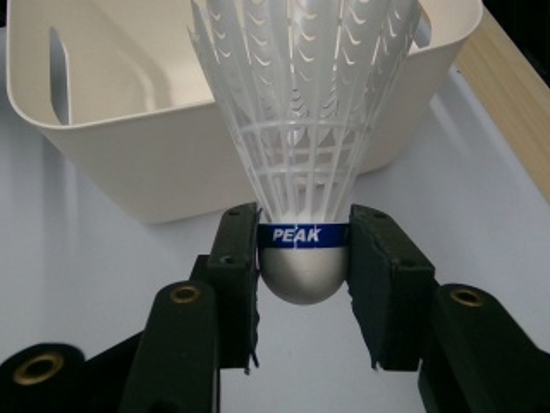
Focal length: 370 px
How far is the surface at (226, 341) from where the picture was taken in cm?
7.4cm
Point to a white plastic shuttlecock, then give the depth in cm. Answer 'can't see it' if you can't see it.
(303, 110), 8.3cm
Depth estimate for the surface at (205, 19), please. Report lengths in cm.
8.4cm
